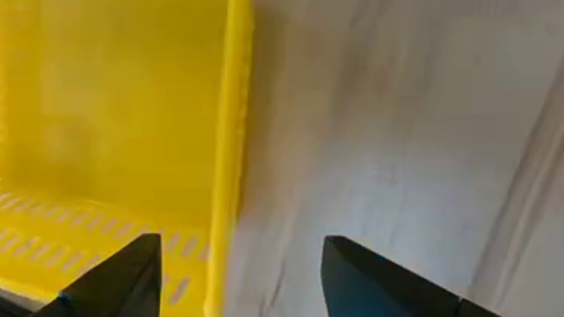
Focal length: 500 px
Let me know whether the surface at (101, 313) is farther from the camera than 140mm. no
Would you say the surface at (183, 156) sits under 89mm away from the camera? no
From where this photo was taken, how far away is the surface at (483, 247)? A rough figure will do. Measured from the camera, the surface at (483, 247) is 178mm away.
